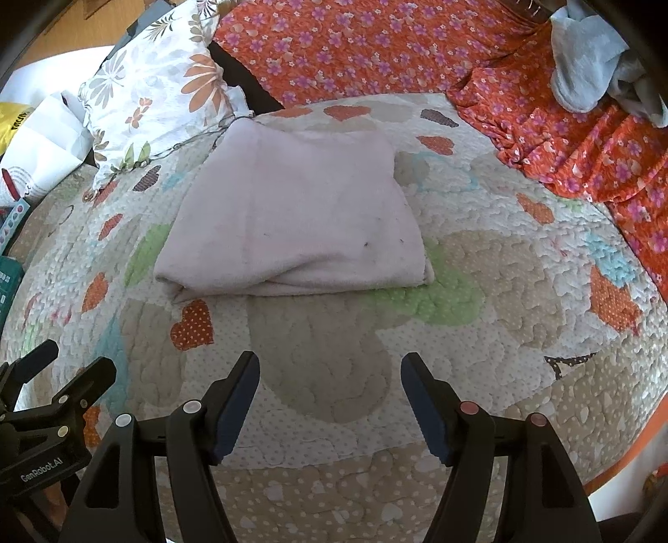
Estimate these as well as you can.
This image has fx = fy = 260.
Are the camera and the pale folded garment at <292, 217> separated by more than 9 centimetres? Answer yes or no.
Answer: Yes
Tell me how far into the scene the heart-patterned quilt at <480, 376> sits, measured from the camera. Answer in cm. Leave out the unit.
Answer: 13.9
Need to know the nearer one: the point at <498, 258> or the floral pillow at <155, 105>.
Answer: point at <498, 258>
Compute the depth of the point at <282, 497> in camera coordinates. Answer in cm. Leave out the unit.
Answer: 11.1
